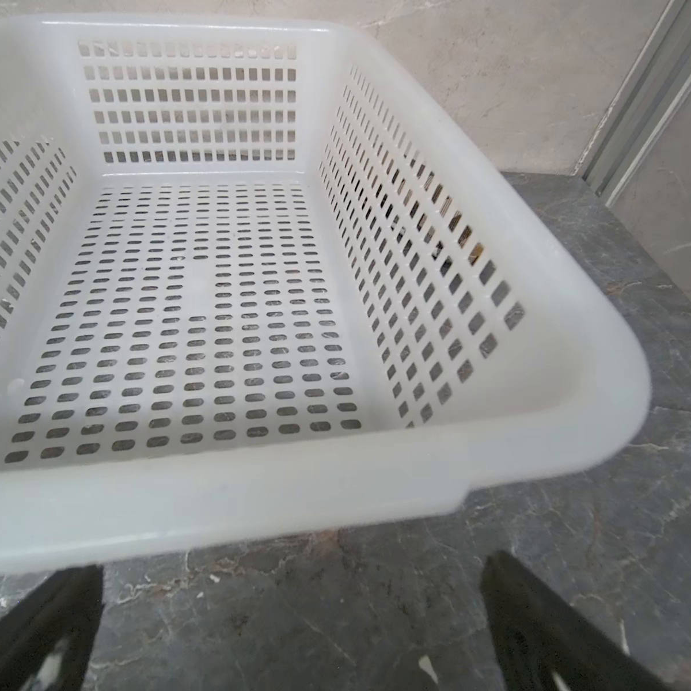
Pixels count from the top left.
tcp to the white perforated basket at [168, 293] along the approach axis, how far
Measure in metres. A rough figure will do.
0.17 metres.
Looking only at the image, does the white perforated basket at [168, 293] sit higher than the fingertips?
Yes.
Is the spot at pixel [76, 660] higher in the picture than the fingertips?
No.
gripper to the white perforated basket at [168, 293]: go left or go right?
That's left.
